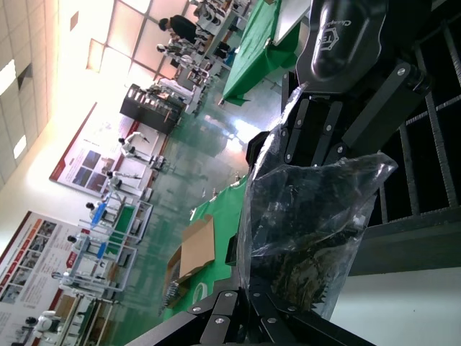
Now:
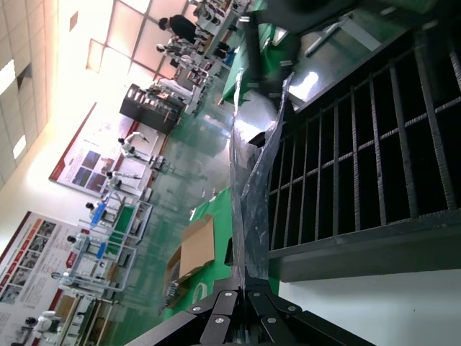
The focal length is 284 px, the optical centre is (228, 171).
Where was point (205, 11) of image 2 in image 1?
[206, 11]
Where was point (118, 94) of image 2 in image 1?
[118, 94]
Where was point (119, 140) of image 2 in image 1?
[119, 140]
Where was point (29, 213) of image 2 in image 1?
[30, 212]
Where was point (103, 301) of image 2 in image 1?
[103, 301]
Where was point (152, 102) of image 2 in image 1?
[152, 102]
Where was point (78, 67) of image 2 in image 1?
[78, 67]
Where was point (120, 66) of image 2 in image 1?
[120, 66]
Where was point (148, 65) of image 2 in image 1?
[148, 65]
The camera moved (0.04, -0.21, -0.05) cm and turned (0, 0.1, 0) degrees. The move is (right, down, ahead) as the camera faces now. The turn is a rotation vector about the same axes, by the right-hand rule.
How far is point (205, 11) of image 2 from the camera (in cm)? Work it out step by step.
Match in image 1: (206, 11)
Lens distortion: small
With the camera's turn undone = (206, 11) rotated by (0, -0.1, 0) degrees = (206, 11)
Disparity in x = 206 - 205 = 1 px, too small to triangulate
Estimated depth ≈ 387.6 cm
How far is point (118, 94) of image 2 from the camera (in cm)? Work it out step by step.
Match in image 1: (118, 94)
Lens distortion: small
With the camera's turn undone = (118, 94) rotated by (0, -0.1, 0) degrees = (117, 94)
Disparity in x = 117 - 118 = -1 px, too small to triangulate
Estimated depth ≈ 790.2 cm
